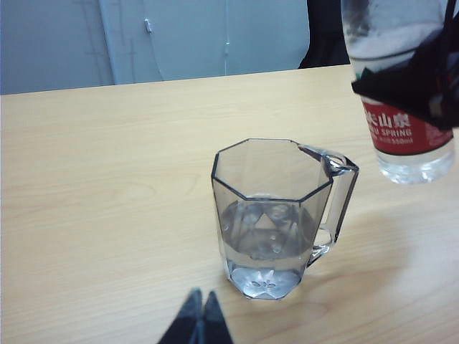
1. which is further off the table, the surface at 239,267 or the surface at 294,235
It's the surface at 294,235.
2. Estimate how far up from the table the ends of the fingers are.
I'd estimate 13.3 cm.
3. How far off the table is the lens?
It's 21.6 cm up.
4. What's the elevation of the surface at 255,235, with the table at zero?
It's 6.9 cm up.
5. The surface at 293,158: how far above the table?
It's 9.1 cm up.
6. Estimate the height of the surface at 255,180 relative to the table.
Its height is 7.1 cm.
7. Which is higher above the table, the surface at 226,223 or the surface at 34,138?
It's the surface at 226,223.
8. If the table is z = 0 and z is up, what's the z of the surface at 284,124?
Its height is 0.0 cm.
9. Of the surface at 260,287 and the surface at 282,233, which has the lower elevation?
It's the surface at 260,287.
